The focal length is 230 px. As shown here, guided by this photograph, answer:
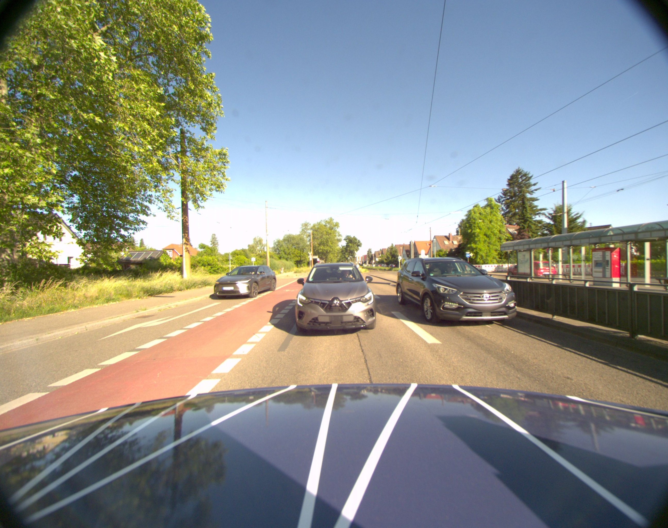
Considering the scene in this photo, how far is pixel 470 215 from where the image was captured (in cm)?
4070

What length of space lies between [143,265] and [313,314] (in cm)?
3691

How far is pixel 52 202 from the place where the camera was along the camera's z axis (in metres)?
7.41

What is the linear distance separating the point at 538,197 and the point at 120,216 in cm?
8538

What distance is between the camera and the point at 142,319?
8017 millimetres

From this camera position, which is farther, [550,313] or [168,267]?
[168,267]

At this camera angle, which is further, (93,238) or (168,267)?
(168,267)

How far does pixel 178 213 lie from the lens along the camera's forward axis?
539 inches

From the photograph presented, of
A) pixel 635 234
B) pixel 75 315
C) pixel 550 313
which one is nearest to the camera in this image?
pixel 550 313

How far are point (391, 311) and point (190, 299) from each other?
966 centimetres

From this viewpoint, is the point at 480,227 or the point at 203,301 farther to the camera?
the point at 480,227

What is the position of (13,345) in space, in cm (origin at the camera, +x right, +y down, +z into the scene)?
(-704, 173, 514)

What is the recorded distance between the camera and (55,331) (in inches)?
242

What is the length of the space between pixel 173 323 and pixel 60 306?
473 centimetres

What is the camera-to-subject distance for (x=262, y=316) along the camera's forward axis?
7737 millimetres

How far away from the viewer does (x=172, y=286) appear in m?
12.7

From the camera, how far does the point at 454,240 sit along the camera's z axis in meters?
70.7

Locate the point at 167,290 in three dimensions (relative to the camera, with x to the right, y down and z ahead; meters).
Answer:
(-8.59, 1.21, 12.01)

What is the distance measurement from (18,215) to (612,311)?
1578cm

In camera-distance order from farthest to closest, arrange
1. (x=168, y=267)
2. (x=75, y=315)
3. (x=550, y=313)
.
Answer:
(x=168, y=267) > (x=75, y=315) > (x=550, y=313)

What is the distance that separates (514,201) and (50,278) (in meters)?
86.9

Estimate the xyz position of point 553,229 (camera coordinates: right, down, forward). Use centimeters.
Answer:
(4238, -725, 4559)

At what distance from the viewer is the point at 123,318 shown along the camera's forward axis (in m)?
7.61
